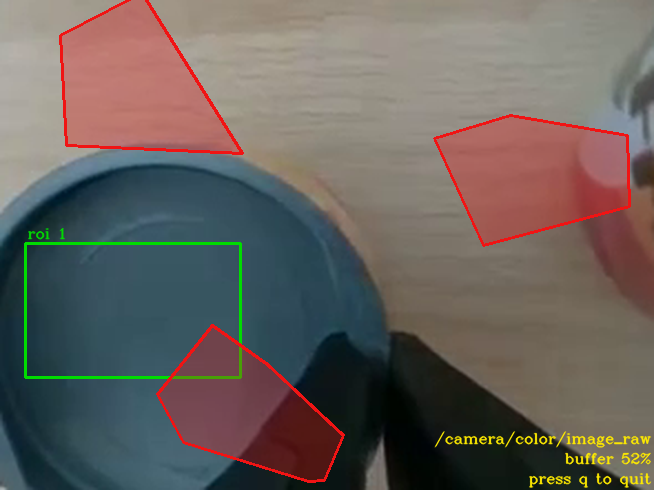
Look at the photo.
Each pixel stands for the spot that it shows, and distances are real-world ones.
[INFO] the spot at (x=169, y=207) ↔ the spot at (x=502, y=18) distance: 8 cm
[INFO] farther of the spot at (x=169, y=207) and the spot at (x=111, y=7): The spot at (x=111, y=7)
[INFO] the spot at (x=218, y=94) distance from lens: 15 cm
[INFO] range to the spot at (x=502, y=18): 14 cm
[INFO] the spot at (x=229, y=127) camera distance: 15 cm
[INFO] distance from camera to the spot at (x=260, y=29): 15 cm
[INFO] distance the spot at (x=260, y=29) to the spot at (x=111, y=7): 3 cm
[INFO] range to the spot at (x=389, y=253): 14 cm
